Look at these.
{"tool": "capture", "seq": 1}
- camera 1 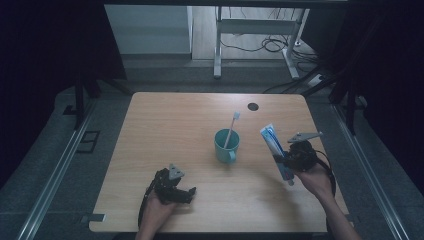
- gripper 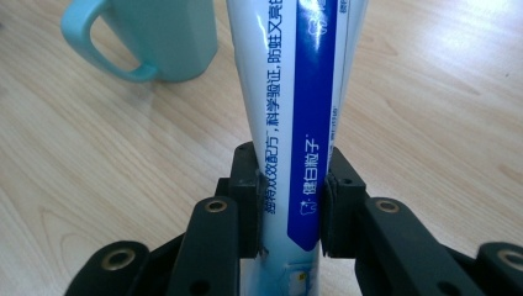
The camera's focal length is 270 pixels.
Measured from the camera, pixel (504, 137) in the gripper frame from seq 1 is 0.20 metres away.
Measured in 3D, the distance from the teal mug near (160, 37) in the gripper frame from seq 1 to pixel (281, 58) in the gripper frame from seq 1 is 0.15 metres.
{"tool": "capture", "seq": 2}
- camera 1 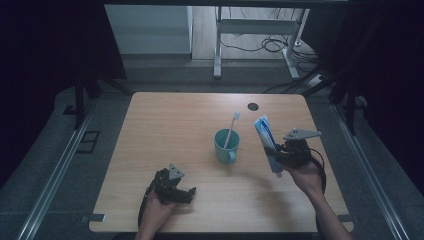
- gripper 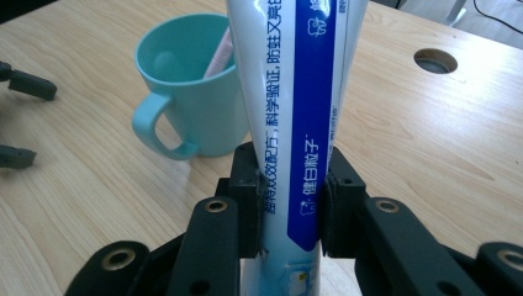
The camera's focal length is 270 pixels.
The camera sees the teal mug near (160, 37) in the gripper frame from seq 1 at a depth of 0.19 metres.
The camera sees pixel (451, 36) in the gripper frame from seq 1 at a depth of 0.24 metres.
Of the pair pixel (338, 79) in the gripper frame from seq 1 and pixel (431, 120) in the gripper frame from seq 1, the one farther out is pixel (431, 120) in the gripper frame from seq 1.
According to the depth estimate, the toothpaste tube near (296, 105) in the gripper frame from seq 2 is 0.07 metres from the camera.
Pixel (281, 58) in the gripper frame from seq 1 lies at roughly 0.07 metres from the camera.
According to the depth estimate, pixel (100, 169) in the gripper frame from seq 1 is 0.21 metres from the camera.
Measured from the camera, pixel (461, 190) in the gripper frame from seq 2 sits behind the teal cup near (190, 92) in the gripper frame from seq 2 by 0.05 metres.
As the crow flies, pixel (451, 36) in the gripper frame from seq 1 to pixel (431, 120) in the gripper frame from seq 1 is 0.10 metres.
